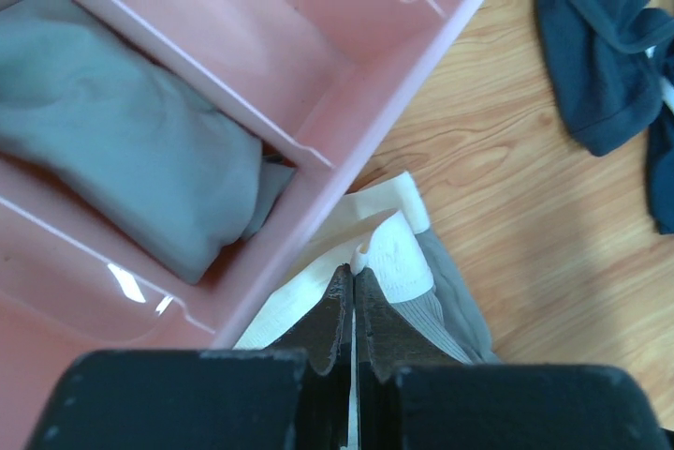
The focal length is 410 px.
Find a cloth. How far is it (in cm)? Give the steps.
Position in the image: (87, 112)
Endpoints: (68, 185), (153, 64)
Size in pixels = sqrt((153 - 68)**2 + (185 - 64)**2) = 148 px
True size ~ 4.9 cm
Depth = focal length * true size / size in pixels = 410 * 4.9 / 148 = 13.6 cm
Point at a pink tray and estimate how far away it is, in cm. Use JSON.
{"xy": [314, 67], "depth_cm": 19.1}
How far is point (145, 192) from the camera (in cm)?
12.7
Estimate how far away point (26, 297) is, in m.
0.166
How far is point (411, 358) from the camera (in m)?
0.073
